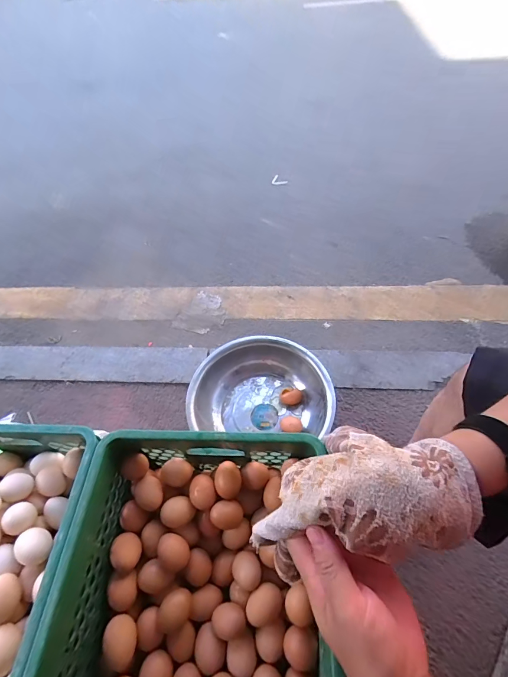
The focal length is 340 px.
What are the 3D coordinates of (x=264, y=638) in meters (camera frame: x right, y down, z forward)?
(0.015, 0.403, 0.454)

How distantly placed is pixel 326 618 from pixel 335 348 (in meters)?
0.787

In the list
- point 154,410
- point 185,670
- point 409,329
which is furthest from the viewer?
point 409,329

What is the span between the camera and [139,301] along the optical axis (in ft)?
3.782

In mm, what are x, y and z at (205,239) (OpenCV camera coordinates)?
(-189, -388, 1322)

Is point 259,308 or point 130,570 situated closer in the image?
point 130,570

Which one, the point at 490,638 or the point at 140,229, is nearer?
the point at 490,638

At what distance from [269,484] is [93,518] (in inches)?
9.73

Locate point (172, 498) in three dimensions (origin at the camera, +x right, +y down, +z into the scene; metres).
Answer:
(-0.121, 0.238, 0.503)

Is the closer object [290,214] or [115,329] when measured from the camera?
[115,329]

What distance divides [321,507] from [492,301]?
1.075m

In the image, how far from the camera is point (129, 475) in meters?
0.509

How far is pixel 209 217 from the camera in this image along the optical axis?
1374 mm

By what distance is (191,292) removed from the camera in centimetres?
116.0

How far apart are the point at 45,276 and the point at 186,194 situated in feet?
2.100

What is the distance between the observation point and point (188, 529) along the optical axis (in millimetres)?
503

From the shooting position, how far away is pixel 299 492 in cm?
26.9

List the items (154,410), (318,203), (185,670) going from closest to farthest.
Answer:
(185,670), (154,410), (318,203)

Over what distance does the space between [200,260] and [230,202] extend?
338mm

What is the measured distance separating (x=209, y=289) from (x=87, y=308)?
0.421 metres

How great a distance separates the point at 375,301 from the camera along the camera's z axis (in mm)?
1072

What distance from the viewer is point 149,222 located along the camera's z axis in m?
1.329

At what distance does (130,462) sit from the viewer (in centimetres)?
51.1
